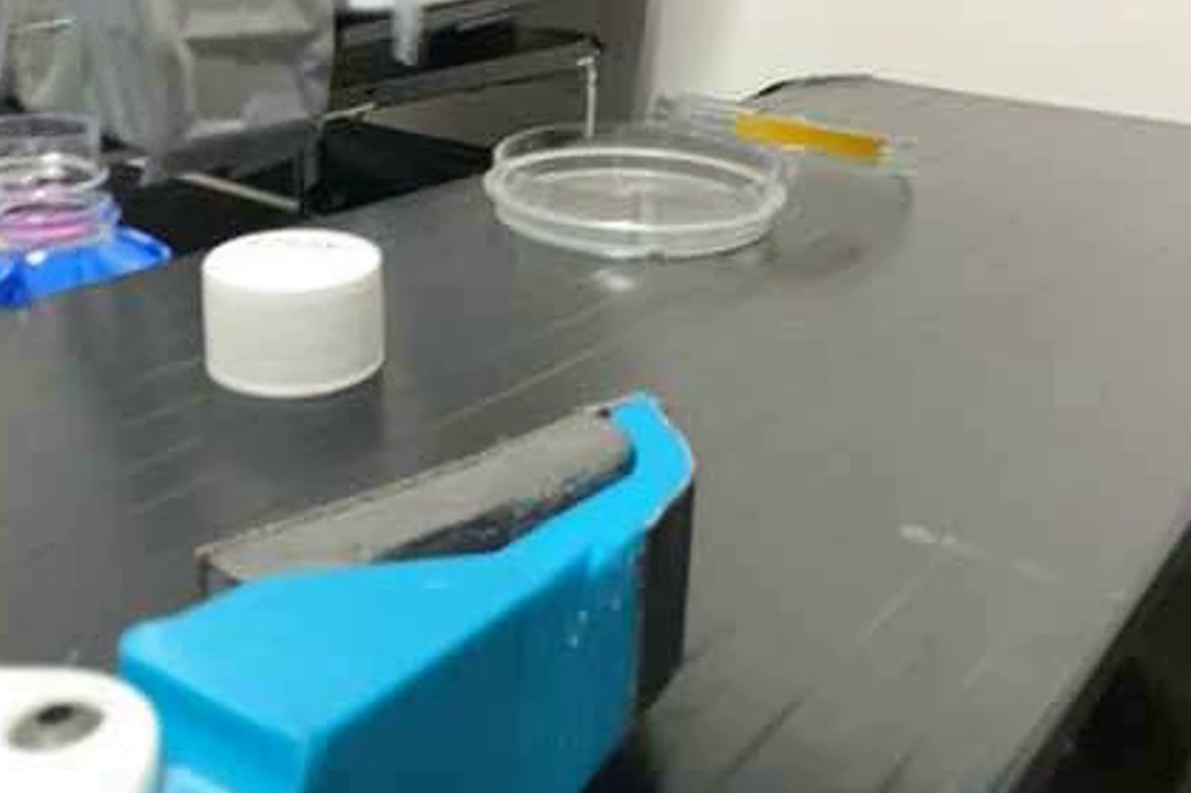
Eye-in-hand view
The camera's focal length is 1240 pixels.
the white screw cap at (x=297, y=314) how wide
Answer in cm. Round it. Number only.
4
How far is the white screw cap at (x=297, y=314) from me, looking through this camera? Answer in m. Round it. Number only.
0.26
